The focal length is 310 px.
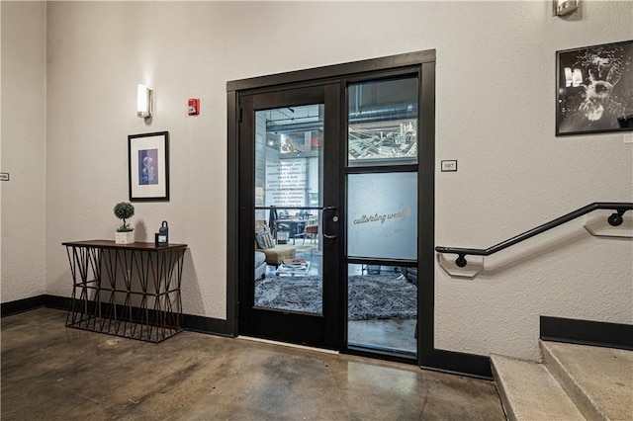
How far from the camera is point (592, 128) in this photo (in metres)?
1.98

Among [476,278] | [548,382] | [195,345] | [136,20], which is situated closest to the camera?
[548,382]

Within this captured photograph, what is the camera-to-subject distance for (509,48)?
7.09 ft

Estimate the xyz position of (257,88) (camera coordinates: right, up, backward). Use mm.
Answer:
(-554, 1149, -2891)

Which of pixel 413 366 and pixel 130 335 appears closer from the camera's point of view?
pixel 413 366

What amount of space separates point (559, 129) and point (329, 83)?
171 cm

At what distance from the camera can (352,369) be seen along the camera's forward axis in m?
2.32

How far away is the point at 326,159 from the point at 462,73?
1.21 meters

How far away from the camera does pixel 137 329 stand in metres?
3.12

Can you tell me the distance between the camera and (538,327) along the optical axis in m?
2.08

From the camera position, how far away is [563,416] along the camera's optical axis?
1548mm

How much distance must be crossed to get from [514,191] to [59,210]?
4.94 meters

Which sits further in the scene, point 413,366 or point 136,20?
point 136,20

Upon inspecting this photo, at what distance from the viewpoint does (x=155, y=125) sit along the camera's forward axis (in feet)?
10.9

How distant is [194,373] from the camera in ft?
7.39

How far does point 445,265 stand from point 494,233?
1.33ft

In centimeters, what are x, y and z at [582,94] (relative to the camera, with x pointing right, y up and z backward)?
(173, 76, -201)

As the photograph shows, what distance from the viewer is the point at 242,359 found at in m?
2.48

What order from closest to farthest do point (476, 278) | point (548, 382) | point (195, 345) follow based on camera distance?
1. point (548, 382)
2. point (476, 278)
3. point (195, 345)

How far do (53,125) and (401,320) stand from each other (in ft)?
15.8

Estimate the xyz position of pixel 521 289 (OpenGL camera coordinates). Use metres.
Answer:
(1.42, -0.54, -2.12)

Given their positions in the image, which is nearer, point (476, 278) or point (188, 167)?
point (476, 278)

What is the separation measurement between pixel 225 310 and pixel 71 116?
315cm
